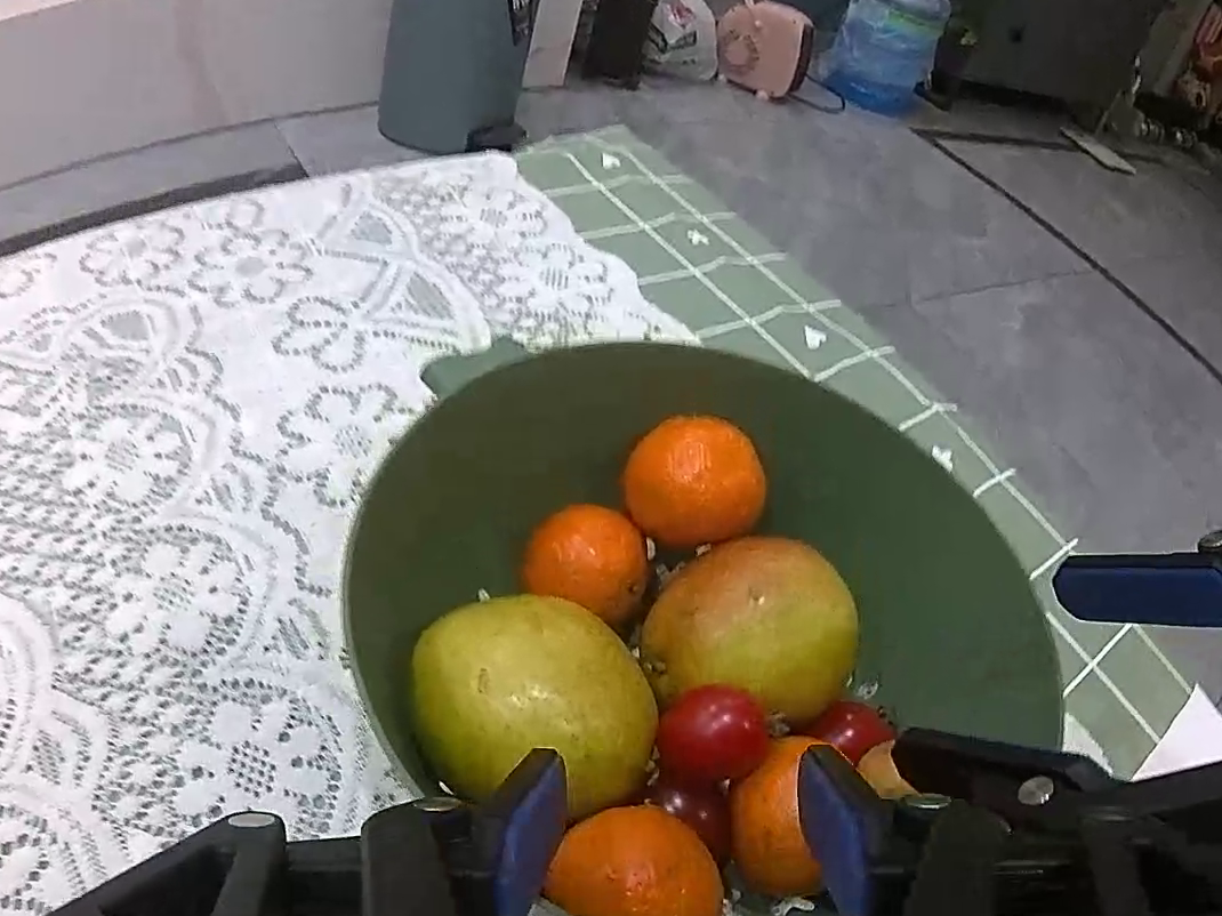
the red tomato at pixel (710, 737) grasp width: 3 cm.
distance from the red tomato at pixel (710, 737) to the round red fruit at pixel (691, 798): 2 cm.
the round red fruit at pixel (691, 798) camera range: 23 cm.
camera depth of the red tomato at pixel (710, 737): 23 cm.
